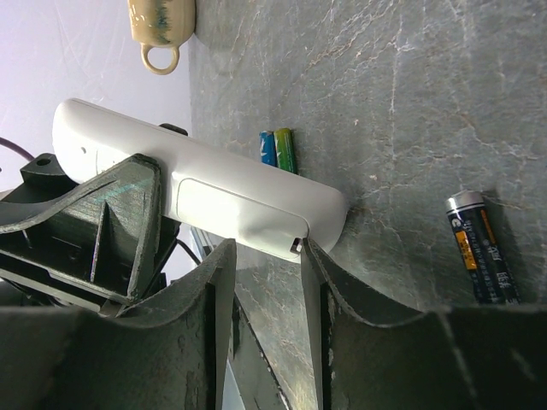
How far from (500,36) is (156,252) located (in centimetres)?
16.6

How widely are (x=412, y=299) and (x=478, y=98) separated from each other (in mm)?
71

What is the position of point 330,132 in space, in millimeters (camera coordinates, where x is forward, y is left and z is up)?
(165, -29, 36)

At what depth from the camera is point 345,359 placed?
67 millimetres

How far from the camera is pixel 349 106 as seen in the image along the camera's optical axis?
0.148m

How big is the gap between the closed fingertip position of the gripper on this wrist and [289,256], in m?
0.014

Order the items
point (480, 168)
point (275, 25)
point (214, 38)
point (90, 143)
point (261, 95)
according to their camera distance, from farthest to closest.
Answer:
point (214, 38) → point (261, 95) → point (275, 25) → point (90, 143) → point (480, 168)

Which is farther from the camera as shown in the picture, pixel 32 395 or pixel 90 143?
pixel 90 143

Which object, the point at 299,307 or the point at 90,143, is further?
the point at 299,307

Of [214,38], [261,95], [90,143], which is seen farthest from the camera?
[214,38]

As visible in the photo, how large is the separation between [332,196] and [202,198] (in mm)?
56

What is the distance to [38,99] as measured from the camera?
0.581 m

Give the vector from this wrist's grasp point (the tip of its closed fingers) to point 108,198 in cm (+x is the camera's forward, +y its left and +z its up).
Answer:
(0.4, 7.3, 2.1)

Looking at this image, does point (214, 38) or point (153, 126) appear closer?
point (153, 126)

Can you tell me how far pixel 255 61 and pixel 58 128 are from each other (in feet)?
0.517

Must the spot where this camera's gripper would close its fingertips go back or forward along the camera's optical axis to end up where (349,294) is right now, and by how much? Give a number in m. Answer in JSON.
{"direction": "back", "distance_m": 0.063}

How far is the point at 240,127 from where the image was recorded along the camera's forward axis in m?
0.312

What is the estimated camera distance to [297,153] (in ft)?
0.663

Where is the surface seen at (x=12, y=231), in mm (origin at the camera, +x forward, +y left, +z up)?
(165, 129, -13)

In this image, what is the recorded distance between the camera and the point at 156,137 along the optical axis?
5.76 inches

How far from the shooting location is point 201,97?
0.495 metres

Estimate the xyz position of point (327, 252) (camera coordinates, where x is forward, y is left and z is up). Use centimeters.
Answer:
(16.0, -2.7, -2.2)

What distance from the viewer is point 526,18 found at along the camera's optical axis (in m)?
0.078

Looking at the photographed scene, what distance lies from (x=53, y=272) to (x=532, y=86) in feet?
0.684

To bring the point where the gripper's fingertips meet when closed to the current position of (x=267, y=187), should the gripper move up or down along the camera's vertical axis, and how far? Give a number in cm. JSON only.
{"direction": "up", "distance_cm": 2.6}

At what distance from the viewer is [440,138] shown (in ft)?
0.339

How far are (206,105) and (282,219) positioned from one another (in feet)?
1.197
